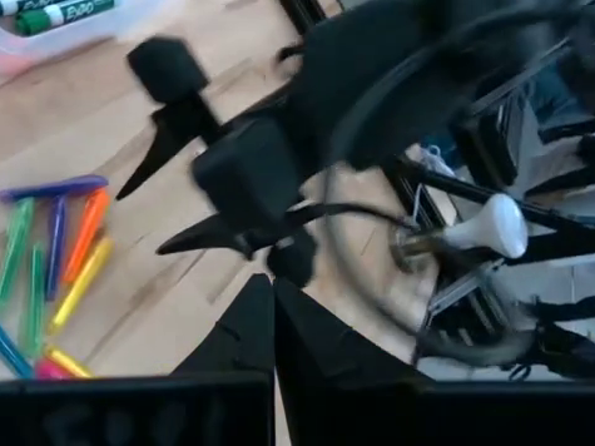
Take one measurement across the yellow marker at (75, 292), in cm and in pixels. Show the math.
Physical size ≈ 8.9 cm
Edge pixels: (49, 333), (110, 239)
Apparent size = √((110 − 49)² + (333 − 239)²) = 112 px
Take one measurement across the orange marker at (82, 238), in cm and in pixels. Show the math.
Physical size ≈ 8.7 cm
Edge pixels: (64, 281), (103, 189)
Apparent size = √((103 − 64)² + (281 − 189)²) = 100 px
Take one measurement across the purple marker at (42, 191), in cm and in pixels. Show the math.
Physical size ≈ 8.7 cm
Edge pixels: (0, 199), (107, 180)
Apparent size = √((107 − 0)² + (199 − 180)²) = 109 px
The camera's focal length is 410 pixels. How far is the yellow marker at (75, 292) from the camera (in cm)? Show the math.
Distance = focal length × physical size ÷ apparent size = 410 × 8.9 ÷ 112 = 32.6 cm
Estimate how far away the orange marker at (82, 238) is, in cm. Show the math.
Distance = focal length × physical size ÷ apparent size = 410 × 8.7 ÷ 100 = 35.7 cm
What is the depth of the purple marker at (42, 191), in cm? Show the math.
Distance = focal length × physical size ÷ apparent size = 410 × 8.7 ÷ 109 = 32.7 cm
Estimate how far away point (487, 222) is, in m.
0.570
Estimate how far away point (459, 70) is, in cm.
15.6
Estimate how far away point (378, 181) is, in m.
0.689
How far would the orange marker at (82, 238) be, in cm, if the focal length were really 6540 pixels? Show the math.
Distance = focal length × physical size ÷ apparent size = 6540 × 8.7 ÷ 100 = 569.0 cm
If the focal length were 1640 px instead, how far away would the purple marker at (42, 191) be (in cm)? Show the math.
Distance = focal length × physical size ÷ apparent size = 1640 × 8.7 ÷ 109 = 130.9 cm
